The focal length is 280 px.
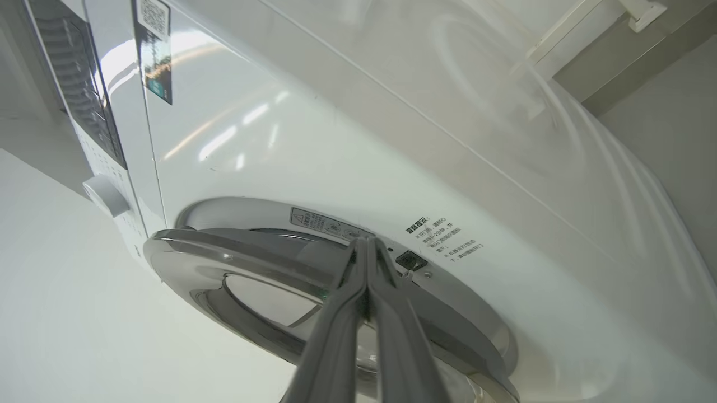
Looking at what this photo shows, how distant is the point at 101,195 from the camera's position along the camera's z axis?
0.272 metres
